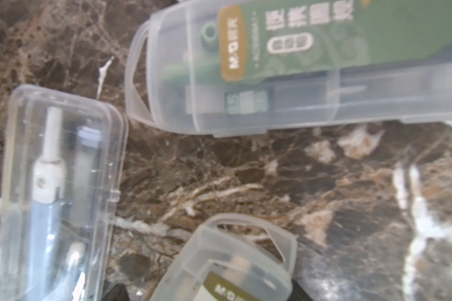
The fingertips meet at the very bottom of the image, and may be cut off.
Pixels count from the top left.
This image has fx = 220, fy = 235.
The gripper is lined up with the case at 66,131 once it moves 58 millimetres to the left and 60 millimetres up.
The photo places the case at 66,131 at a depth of 92 millimetres.
